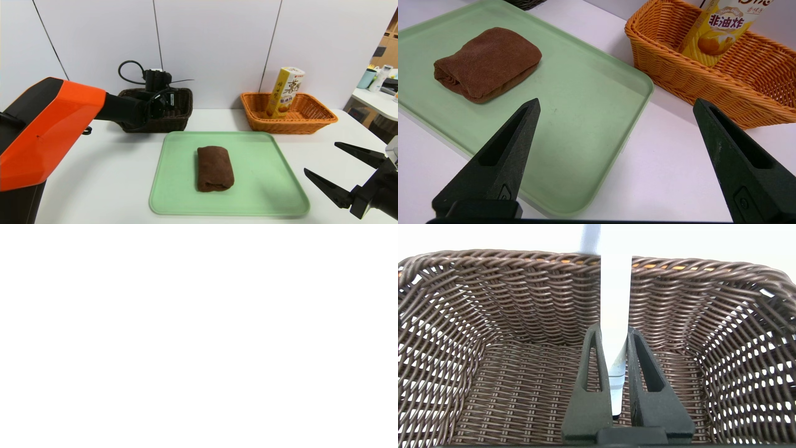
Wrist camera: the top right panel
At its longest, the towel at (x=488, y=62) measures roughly 128 millimeters.
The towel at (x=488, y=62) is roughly 85 millimeters across.
